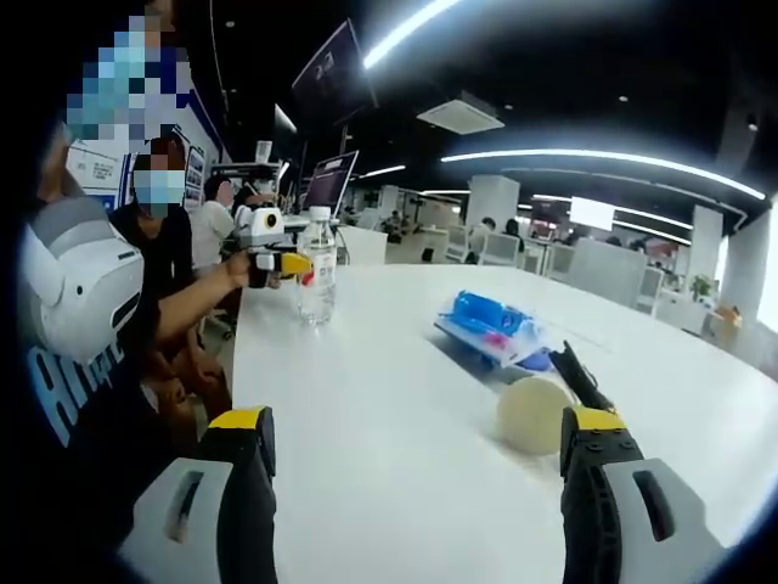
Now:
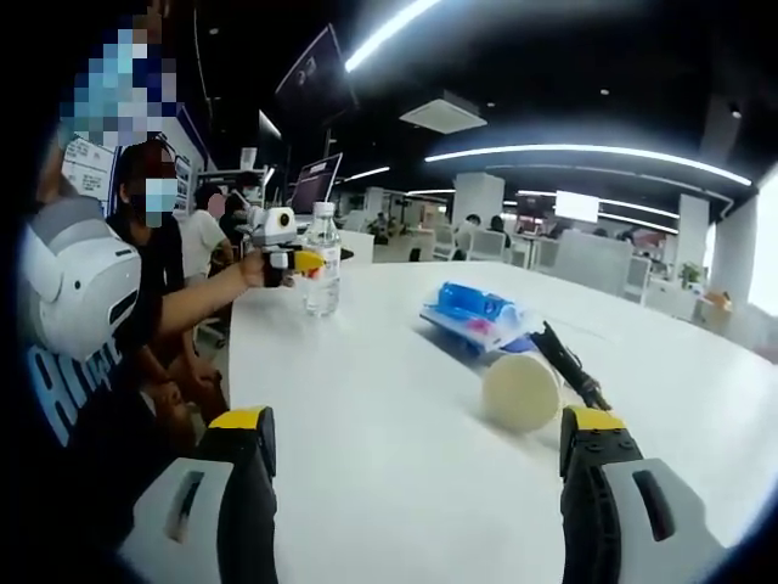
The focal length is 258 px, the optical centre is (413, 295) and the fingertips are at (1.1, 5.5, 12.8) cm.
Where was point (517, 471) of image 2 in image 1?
[527, 495]
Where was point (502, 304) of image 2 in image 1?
[521, 319]
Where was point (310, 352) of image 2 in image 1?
[312, 356]
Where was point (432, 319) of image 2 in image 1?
[446, 329]
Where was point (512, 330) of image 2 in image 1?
[528, 345]
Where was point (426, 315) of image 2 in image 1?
[440, 325]
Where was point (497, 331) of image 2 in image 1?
[514, 347]
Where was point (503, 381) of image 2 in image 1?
[520, 403]
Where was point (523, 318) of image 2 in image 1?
[540, 333]
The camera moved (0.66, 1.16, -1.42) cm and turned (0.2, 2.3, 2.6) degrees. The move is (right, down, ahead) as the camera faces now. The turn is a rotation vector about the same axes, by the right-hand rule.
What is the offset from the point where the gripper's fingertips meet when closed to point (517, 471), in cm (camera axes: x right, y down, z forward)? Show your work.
Match in image 1: (527, 495)
Lens distortion: too large to triangulate
Depth by eye ≈ 15.5 cm
Right of the camera ≈ 8.1 cm
Down from the camera ≈ 13.7 cm
Offset = (right, down, depth) - fingertips = (8.1, 13.7, 15.5) - (1.1, 5.5, 12.8) = (7.0, 8.2, 2.7) cm
Would the fingertips close on that exact spot? no
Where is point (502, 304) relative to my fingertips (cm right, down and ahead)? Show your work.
Match in image 1: (521, 319)
Lens distortion: small
Without the rotation = (521, 319) rotated by (-0.2, -2.3, -2.6) degrees = (510, 315)
Parallax in y = 315 - 304 = 11 px
Pixels from centre = 315 - 295 = 20 px
Depth = (focal length × move down - pixels from centre × move ahead) / parallax = (258 × 1.16 - 20 × (-1.42)) / 11 = (299.28 - (-28.4)) / 11 = 327.68 / 11 = 29.8 cm
Right of the camera ≈ 10.7 cm
Down from the camera ≈ 1.1 cm
Offset = (right, down, depth) - fingertips = (10.7, 1.1, 29.8) - (1.1, 5.5, 12.8) = (9.6, -4.4, 17.0) cm
Would the fingertips close on that exact spot? no
